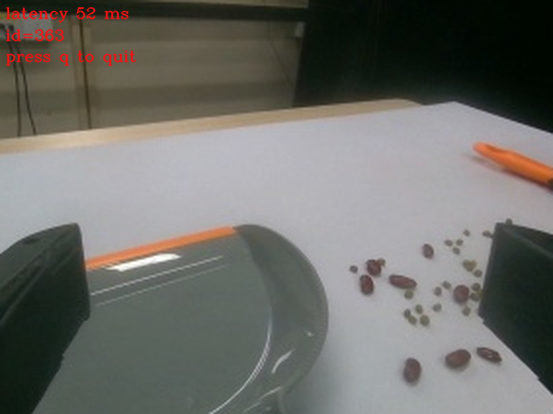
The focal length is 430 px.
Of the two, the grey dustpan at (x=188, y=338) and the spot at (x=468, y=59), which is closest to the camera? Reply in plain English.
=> The nearer one is the grey dustpan at (x=188, y=338).
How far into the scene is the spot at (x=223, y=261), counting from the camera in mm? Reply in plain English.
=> I'd say 263mm.
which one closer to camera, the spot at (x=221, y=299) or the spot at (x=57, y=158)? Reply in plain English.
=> Going with the spot at (x=221, y=299).
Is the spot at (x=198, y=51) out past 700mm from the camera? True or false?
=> true
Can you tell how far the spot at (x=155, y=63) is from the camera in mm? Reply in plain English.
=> Depth: 1486mm.
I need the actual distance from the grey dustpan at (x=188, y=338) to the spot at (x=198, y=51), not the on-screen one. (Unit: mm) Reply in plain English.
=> roughly 1519mm
